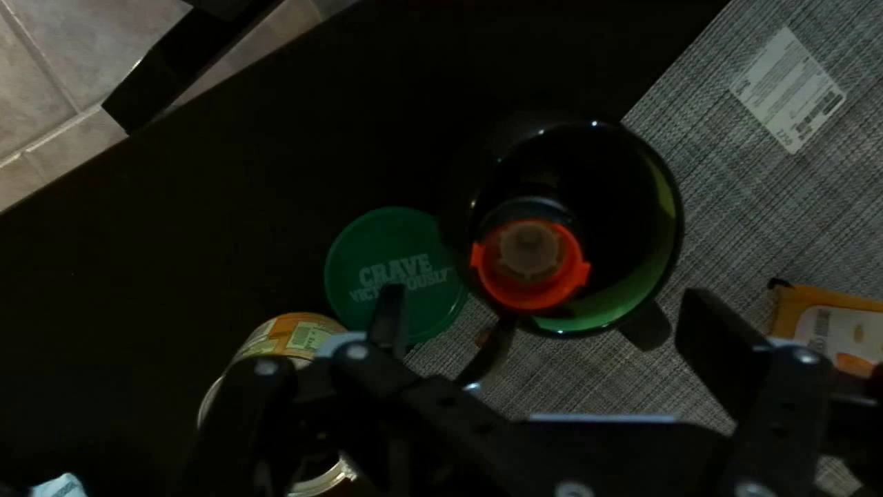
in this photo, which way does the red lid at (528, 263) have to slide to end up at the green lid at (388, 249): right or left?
left

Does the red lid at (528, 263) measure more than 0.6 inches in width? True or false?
true

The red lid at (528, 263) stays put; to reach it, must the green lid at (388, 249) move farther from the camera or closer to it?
closer

